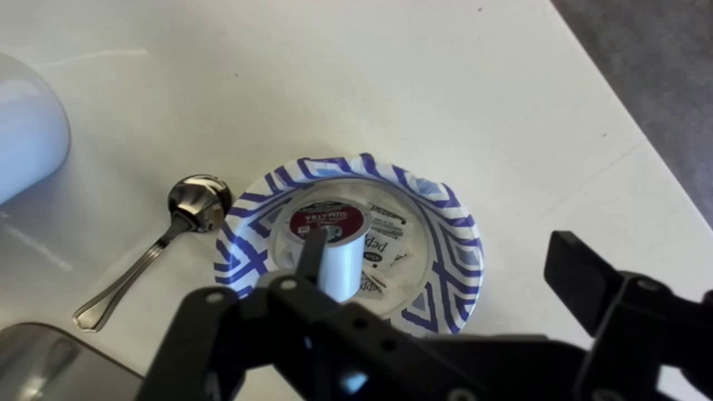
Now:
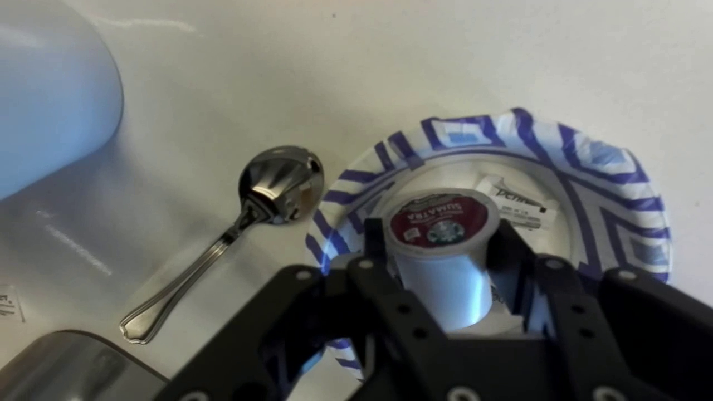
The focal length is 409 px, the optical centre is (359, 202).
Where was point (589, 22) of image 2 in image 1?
[428, 85]
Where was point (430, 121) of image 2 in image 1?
[303, 160]
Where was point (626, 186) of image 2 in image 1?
[445, 209]
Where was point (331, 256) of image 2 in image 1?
[237, 256]
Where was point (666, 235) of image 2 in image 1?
[475, 243]
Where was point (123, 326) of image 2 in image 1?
[76, 318]
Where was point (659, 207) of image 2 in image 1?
[469, 224]
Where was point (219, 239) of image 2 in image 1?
[155, 244]
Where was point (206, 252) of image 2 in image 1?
[145, 254]
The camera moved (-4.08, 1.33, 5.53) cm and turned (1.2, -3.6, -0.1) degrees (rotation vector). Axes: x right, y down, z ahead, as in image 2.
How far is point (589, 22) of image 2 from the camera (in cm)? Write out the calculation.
Same point in image 1: (428, 85)
Lens distortion: small
Without the rotation = (428, 85) rotated by (-1.2, 3.6, 0.1) degrees = (454, 93)
Parallax in x = 454 - 589 = -135 px
Pixels from centre = 454 - 359 = 95 px
Depth = (focal length * move right - pixels from centre * move ahead) / parallax = (409 * (-4.08) - 95 * 5.53) / (-135) = (-1668.72 - 525.35) / (-135) = -2194.07 / (-135) = 16.3 cm
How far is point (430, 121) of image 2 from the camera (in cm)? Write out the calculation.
Same point in image 1: (303, 160)
Lens distortion: small
Without the rotation = (303, 160) rotated by (-1.2, 3.6, 0.1) degrees = (329, 169)
Parallax in x = 329 - 430 = -101 px
Pixels from centre = 329 - 359 = -30 px
Depth = (focal length * move right - pixels from centre * move ahead) / parallax = (409 * (-4.08) - (-30) * 5.53) / (-101) = (-1668.72 - (-165.9)) / (-101) = -1502.82 / (-101) = 14.9 cm
